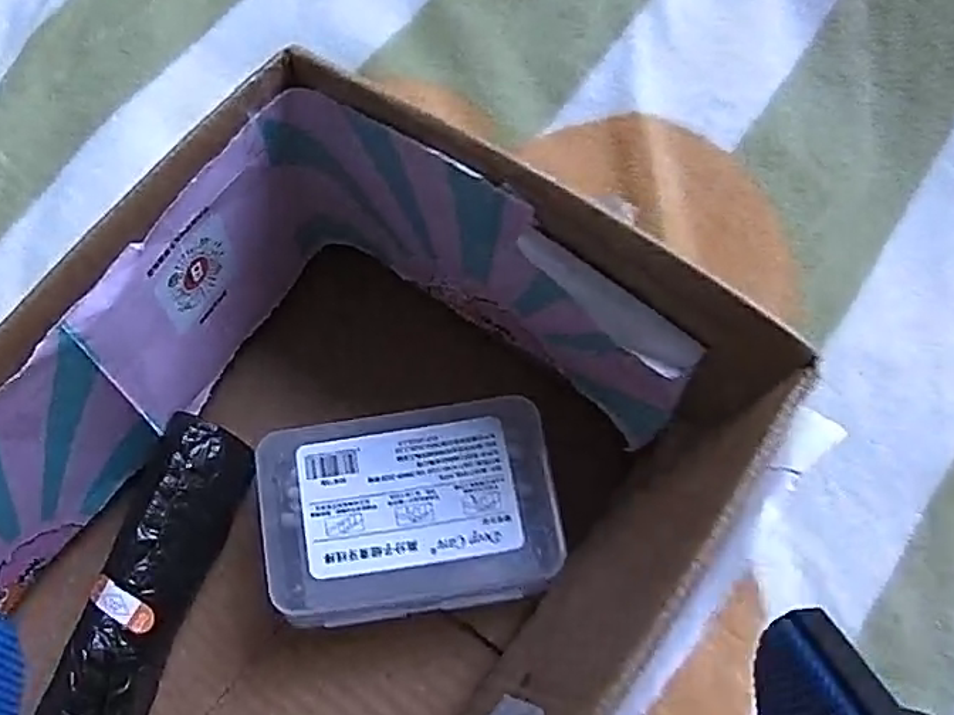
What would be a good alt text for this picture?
An open cardboard box on striped fabric holds a labelled plastic case and a shiny black roll.
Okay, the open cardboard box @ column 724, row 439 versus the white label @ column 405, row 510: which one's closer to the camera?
The open cardboard box
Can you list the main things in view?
cardboard box, labelled plastic case, black roll, striped fabric
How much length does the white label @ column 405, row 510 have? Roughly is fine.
6 centimeters
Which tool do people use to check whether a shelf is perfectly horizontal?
a spirit level
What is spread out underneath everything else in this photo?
a striped, soft-looking blanket
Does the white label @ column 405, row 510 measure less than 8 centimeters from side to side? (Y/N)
Y
